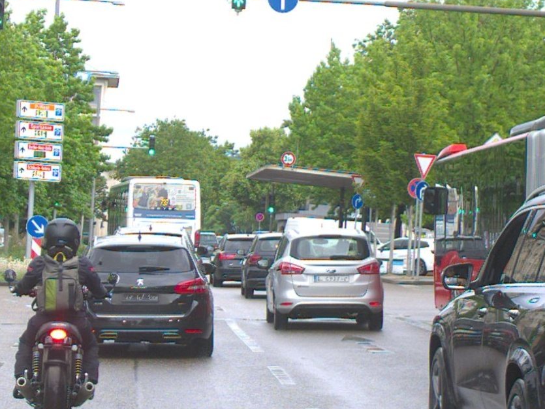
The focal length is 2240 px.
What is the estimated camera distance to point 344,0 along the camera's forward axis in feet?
138

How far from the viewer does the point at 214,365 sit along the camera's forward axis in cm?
2555

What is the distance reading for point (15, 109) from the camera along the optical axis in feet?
211

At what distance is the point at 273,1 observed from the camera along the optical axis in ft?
138

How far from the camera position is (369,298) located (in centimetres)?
3394

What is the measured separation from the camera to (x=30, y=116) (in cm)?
6473

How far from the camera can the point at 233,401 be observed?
20338 mm

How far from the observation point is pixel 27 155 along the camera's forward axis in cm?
6480

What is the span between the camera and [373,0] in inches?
1654
